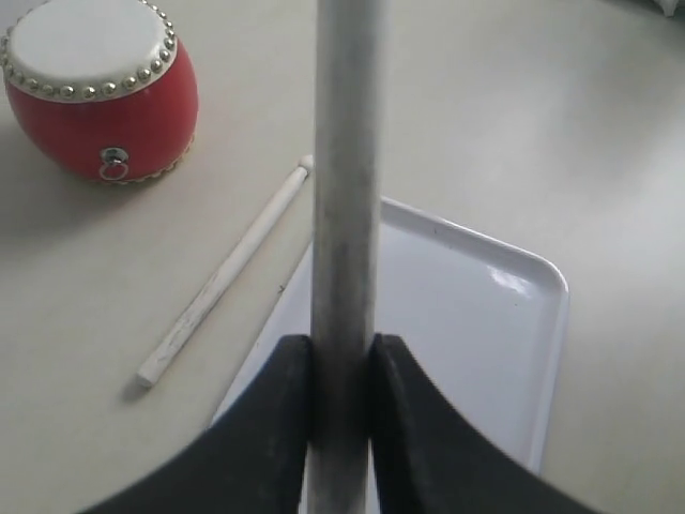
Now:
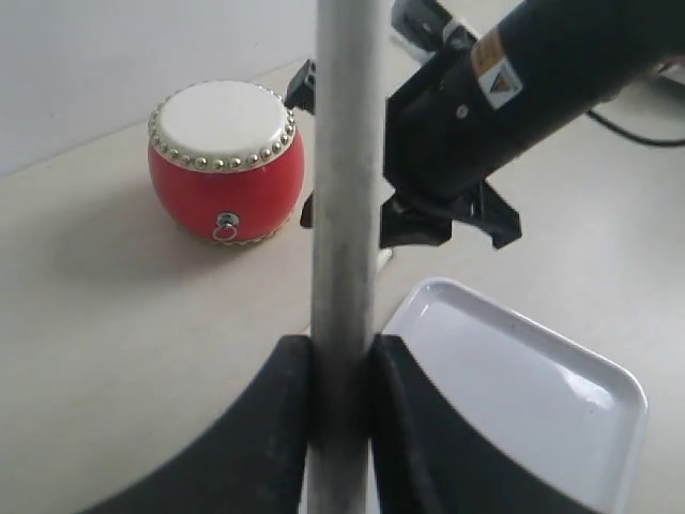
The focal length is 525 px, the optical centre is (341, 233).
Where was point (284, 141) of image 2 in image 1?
[164, 58]
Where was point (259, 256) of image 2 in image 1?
[161, 192]
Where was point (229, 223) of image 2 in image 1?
[117, 159]
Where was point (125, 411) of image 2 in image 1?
[30, 379]
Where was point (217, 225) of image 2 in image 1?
[103, 163]
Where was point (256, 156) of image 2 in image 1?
[133, 78]
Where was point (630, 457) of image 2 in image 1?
[555, 341]
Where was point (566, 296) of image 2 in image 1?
[486, 194]
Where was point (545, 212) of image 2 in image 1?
[461, 111]
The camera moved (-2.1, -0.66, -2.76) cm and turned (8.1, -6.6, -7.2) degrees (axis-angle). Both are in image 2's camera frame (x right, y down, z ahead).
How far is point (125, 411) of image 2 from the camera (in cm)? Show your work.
Match in image 1: (30, 379)
Lens distortion: small
Without the rotation = (30, 379) rotated by (-8.1, 6.6, 7.2) degrees = (76, 414)
Disparity in x = 76 - 125 = -49 px
Pixels from centre = 76 - 341 = -265 px
Depth = (focal length × move right - pixels from centre × move ahead) / disparity = (525 × (-2.1) - (-265) × (-2.76)) / (-49) = (-1102.5 - 731.4) / (-49) = -1833.9 / (-49) = 37.4 cm
